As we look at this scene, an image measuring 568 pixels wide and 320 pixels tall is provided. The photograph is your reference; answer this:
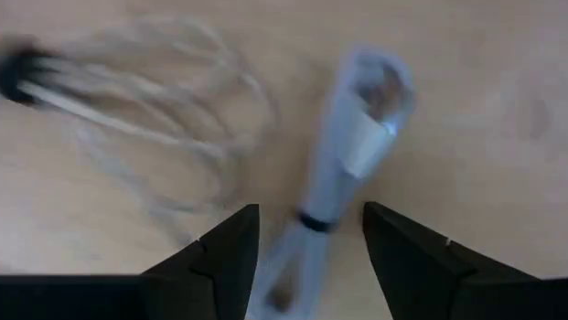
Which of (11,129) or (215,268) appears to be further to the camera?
(11,129)

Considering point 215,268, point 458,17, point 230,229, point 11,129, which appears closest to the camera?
point 215,268

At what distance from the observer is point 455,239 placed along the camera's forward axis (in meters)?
0.112

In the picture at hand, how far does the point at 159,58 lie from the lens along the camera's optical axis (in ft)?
0.367

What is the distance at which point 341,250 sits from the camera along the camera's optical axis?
0.381ft

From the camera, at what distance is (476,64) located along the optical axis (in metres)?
0.102

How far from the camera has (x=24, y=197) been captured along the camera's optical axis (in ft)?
0.411

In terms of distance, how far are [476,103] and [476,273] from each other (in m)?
0.070

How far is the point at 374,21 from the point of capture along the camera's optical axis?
4.06 inches

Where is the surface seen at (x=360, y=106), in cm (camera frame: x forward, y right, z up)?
(10.0, 2.6, 1.8)

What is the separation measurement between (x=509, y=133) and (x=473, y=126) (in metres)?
0.013

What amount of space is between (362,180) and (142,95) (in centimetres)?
9.1

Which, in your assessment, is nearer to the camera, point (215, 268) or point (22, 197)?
point (215, 268)

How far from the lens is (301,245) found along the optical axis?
115 millimetres

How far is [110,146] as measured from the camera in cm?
11.8

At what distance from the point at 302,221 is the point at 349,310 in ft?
0.140

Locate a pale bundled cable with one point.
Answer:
(348, 166)

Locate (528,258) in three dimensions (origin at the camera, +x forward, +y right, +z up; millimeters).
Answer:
(110, 92, -37)
